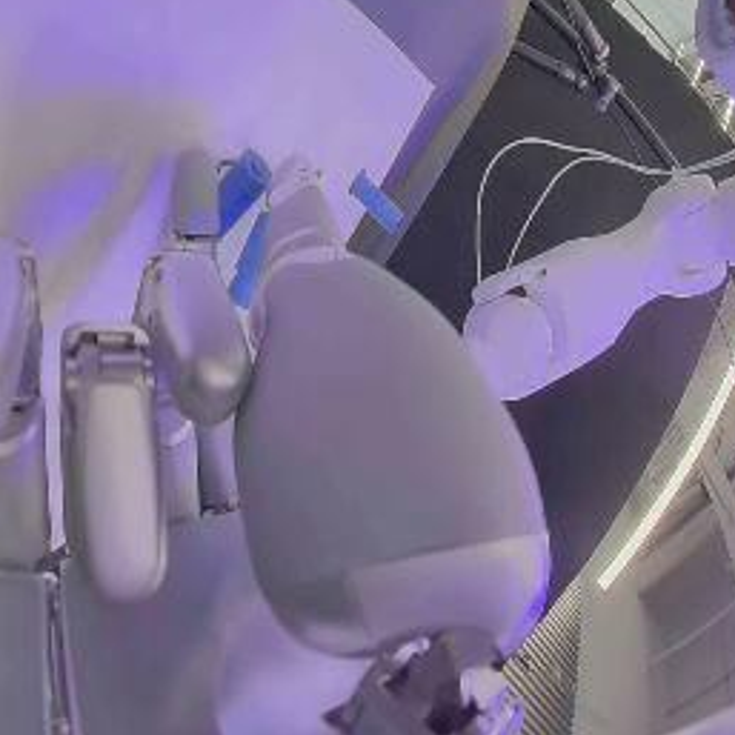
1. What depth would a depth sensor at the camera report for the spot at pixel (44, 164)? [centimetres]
7.1 cm
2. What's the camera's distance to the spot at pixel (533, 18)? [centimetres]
64.1 cm
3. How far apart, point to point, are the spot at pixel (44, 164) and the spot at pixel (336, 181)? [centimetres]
21.3 cm
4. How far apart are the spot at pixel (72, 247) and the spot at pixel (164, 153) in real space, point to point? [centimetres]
4.2 cm
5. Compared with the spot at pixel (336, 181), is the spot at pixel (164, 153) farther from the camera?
Nope
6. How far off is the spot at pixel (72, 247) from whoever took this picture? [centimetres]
9.8 cm
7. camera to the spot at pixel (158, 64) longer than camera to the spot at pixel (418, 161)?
Nope
